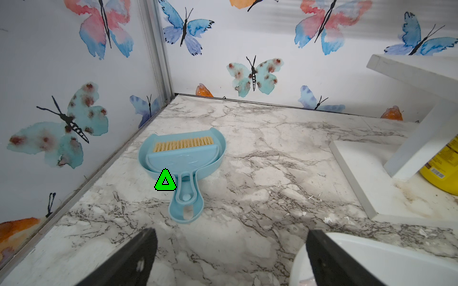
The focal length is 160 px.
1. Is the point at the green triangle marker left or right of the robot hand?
left
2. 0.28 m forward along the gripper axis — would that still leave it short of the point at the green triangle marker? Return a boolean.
false
